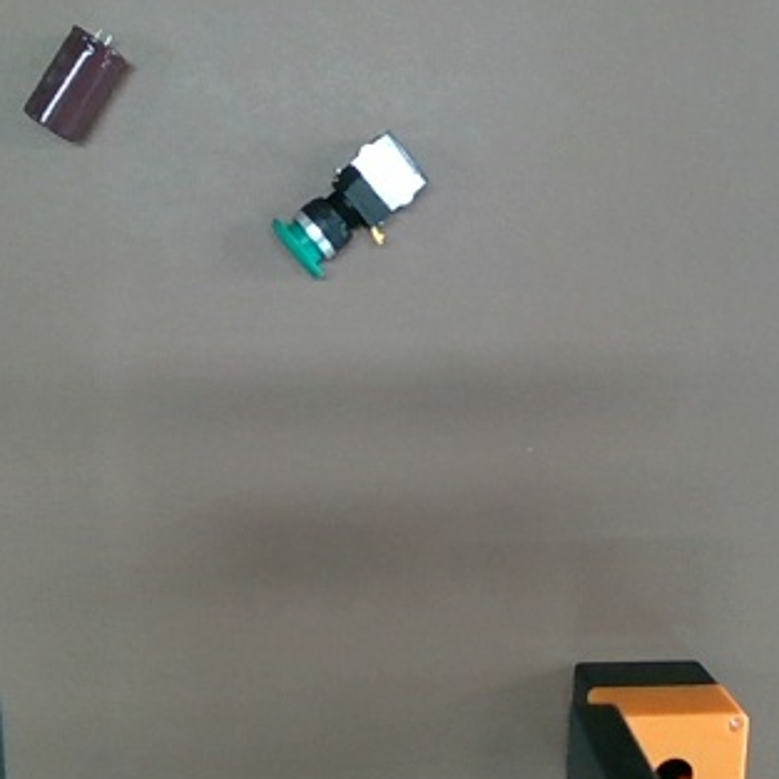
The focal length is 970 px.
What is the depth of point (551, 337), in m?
0.531
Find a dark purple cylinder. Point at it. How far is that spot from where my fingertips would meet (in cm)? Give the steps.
Where the fingertips would meet: at (293, 722), depth ≈ 16.4 cm
Dark purple cylinder: at (83, 75), depth ≈ 48.0 cm
Forward = object depth − fingertip depth = 48.0 − 16.4 = 31.6 cm
Right of the fingertips ≈ -12.6 cm
Down from the fingertips ≈ -20.8 cm
Distance = √(forward² + right² + down²) = √(31.6² + (-12.6)² + (-20.8)²) = 39.9 cm
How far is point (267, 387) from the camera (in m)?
0.531
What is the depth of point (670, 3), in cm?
50.5
